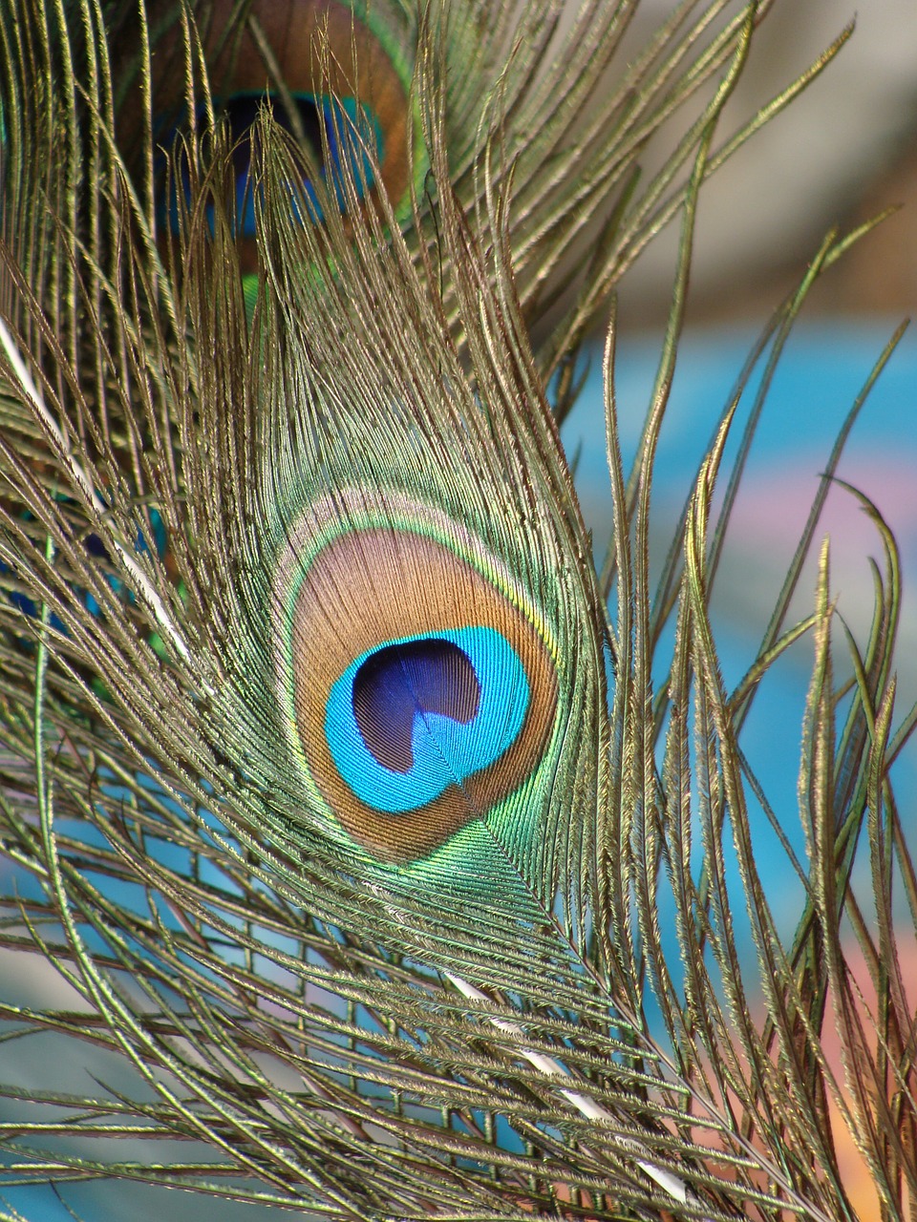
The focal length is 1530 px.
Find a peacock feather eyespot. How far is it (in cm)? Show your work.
Pixel: (410, 680)
Edges: (371, 516), (446, 843)
Apparent size = sqrt((446 - 371)^2 + (843 - 516)^2) = 335 px
Real size ≈ 3.6 cm
Distance = focal length * real size / apparent size = 1530 * 3.6 / 335 = 16.4 cm
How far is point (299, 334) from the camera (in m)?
0.17
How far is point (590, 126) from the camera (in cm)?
18.7
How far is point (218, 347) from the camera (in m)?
0.17
